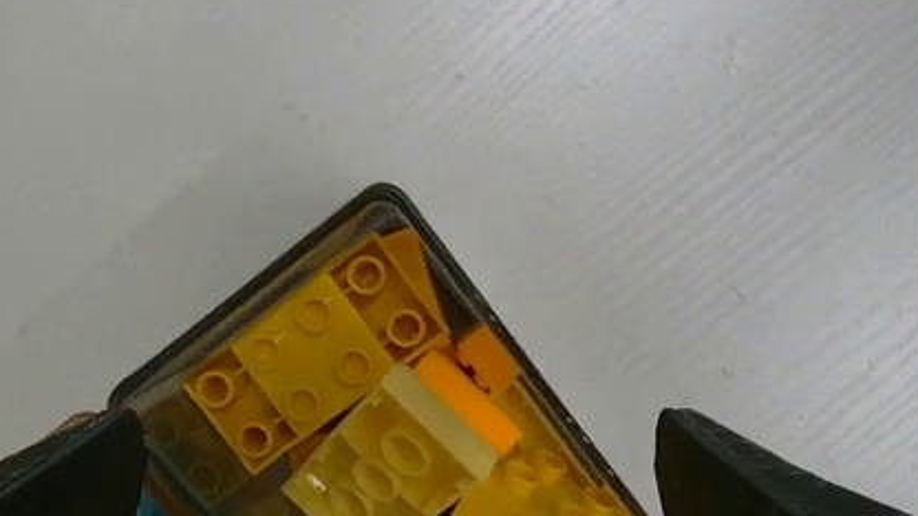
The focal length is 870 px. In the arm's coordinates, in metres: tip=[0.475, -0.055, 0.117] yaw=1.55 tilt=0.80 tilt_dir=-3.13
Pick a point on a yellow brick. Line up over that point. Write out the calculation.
Yellow brick: at (398, 464)
Where the gripper would land: (405, 390)
Error right in the picture ≈ -0.003 m
Error up in the picture ≈ -0.017 m
Picture right, in the arm's axes = (cos(yaw), sin(yaw)) = (cos(1.55), sin(1.55)) = (0.021, 1.000)
Picture up, in the arm's axes = (-sin(yaw), cos(yaw)) = (-1.000, 0.021)
Move = error right × picture right + error up × picture up = -0.003 × (0.021, 1.000) + (-0.017) × (-1.000, 0.021) = (0.017, -0.003) m
Goal = tip + move = (0.475, -0.055) + (0.017, -0.003) = (0.492, -0.058) m
Length of the move = √(0.017² + (-0.003)²) = 0.017 m
Lined up before moving (within 0.02 m)? 0.017 < 0.02, so yes
